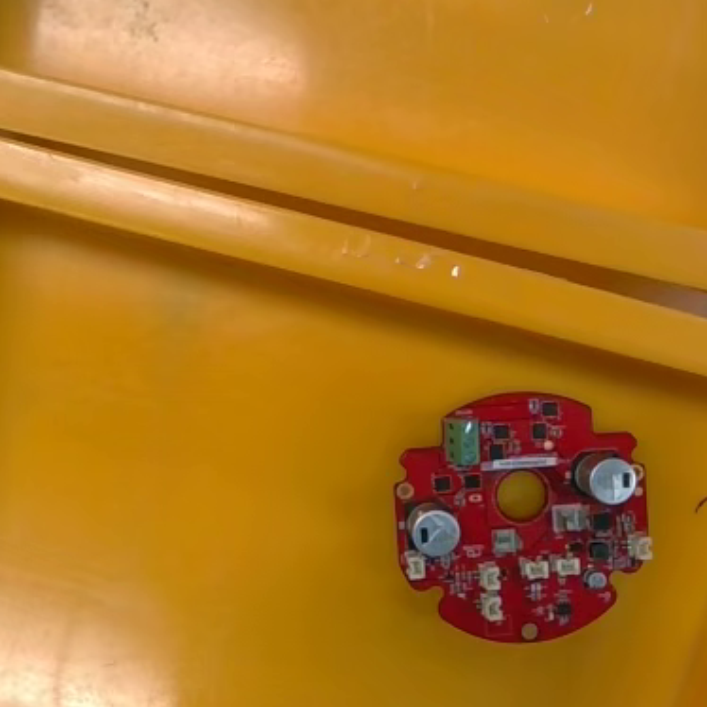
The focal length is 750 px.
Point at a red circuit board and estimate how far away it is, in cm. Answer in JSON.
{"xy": [560, 569], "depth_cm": 26.2}
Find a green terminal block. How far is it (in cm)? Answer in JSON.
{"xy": [462, 443], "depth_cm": 25.4}
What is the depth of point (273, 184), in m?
0.190
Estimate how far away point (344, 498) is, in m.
0.276
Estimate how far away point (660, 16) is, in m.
0.242
